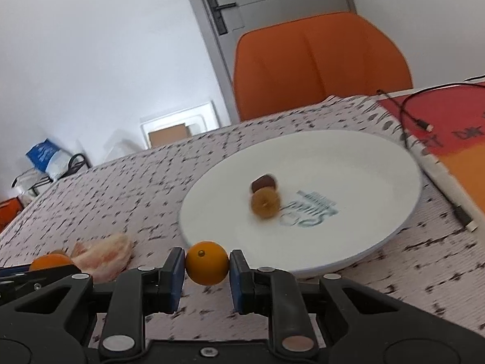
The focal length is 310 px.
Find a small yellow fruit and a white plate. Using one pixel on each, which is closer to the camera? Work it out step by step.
Small yellow fruit: pixel (208, 262), depth ~ 12.5 cm
White plate: pixel (349, 190), depth ~ 25.8 cm
Compare the depths: 12.5 < 25.8
Answer: small yellow fruit
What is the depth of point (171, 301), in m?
0.094
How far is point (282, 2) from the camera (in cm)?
140.8
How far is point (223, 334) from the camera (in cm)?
18.1
